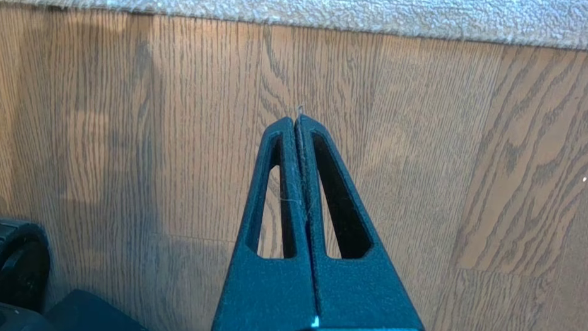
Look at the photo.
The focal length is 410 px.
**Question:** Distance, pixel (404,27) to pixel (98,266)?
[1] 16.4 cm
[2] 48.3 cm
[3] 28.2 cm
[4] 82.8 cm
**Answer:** 2

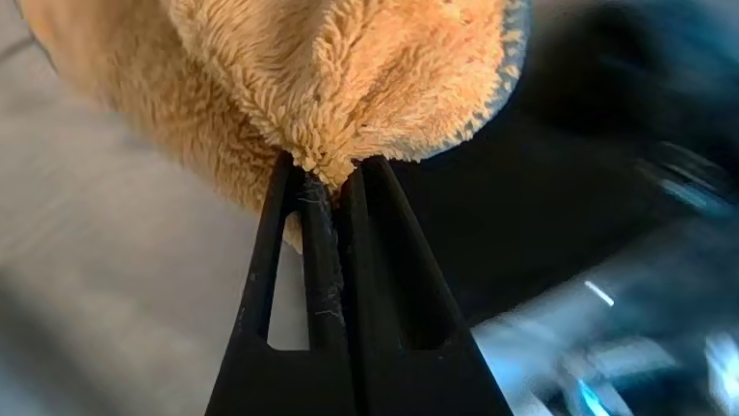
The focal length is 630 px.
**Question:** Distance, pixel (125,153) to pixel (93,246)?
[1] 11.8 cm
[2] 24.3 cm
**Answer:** 1

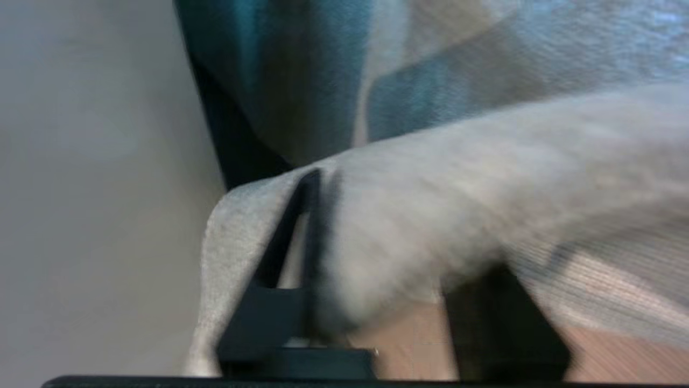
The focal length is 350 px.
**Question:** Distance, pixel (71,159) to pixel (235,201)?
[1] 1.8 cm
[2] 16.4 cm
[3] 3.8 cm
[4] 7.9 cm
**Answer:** 4

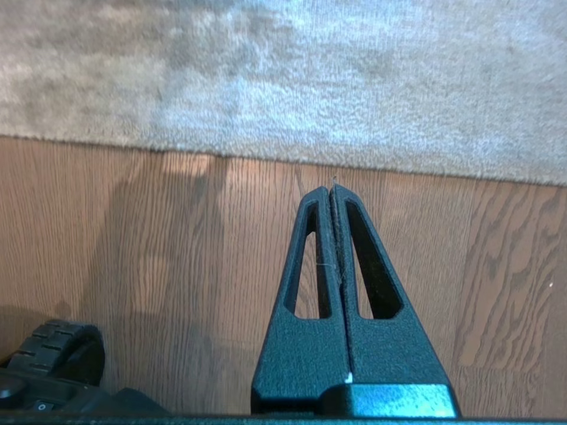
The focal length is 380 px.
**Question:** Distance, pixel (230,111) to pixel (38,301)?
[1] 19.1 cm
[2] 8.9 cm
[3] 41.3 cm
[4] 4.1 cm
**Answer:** 3

